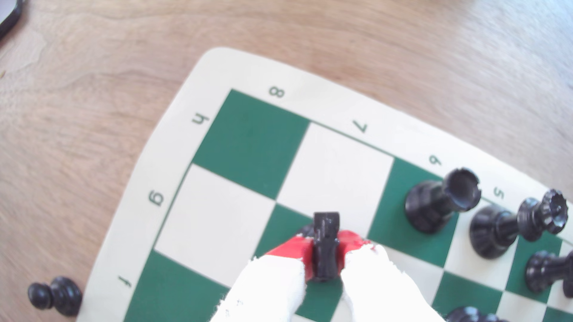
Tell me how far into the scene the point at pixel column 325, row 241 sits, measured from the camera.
11.3 centimeters
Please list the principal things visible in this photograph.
Board, dark game pieces, gripper fingers, wooden surface.
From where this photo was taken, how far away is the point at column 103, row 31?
16.1 centimeters
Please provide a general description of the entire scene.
A green and white chessboard with rounded corners lies on a wooden surface, with several black chess pieces standing towards the right. A gripper with white and red fingers holds a dark piece above the board. Another black piece lies on the wood outside the left edge of the board.
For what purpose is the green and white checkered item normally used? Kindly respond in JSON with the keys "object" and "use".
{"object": "chessboard", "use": "playing chess"}
